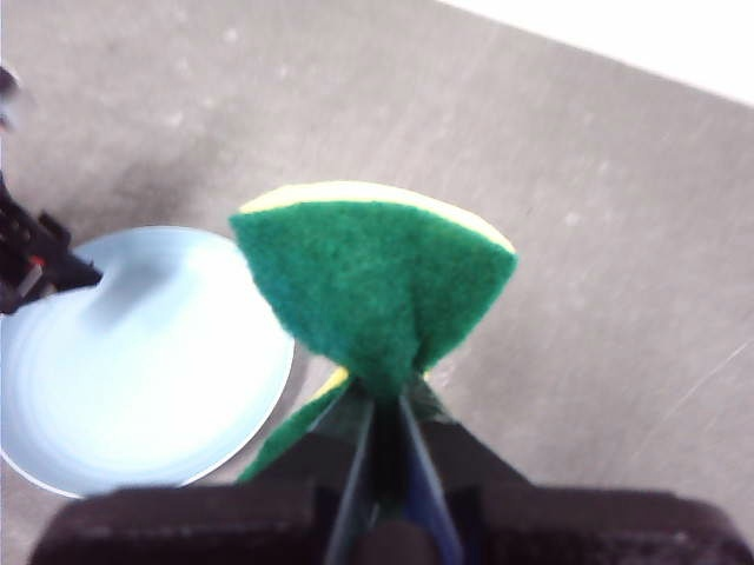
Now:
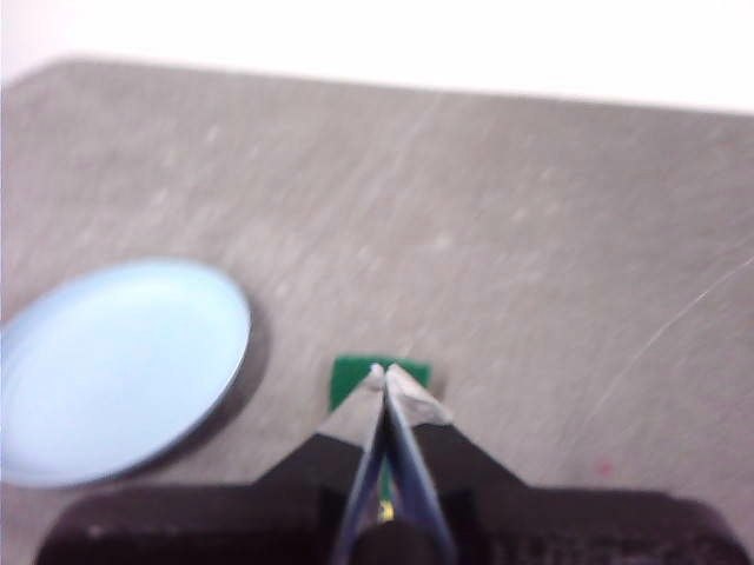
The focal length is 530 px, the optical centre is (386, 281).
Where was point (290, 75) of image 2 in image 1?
out of view
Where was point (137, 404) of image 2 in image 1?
[169, 405]
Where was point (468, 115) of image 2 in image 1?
[527, 66]
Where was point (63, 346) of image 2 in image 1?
[79, 319]
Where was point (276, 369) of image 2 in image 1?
[314, 377]
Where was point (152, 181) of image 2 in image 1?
[164, 95]
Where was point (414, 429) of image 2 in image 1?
on the gripper
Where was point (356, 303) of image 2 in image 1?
hidden
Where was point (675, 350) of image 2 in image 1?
[709, 411]
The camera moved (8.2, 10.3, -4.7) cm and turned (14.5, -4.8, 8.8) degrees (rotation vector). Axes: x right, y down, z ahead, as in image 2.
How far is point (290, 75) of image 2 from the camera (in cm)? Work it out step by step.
Match in image 1: out of view, so can't triangulate
Estimated depth ≈ 82.9 cm
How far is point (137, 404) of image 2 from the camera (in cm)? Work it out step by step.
Match in image 1: (169, 405)
Lens distortion: small
Corrected for the turn = (169, 405) rotated by (-14.5, 4.8, -8.8) degrees = (233, 584)
Shift in y = 584 - 404 = 180 px
Pixels from centre = 584 - 281 = 303 px
Depth = (focal length × move down - pixels from centre × move ahead) / shift = (530 × 10.3 - 303 × (-4.7)) / 180 = (5459 - (-1424.1)) / 180 = 6883.1 / 180 = 38.2 cm
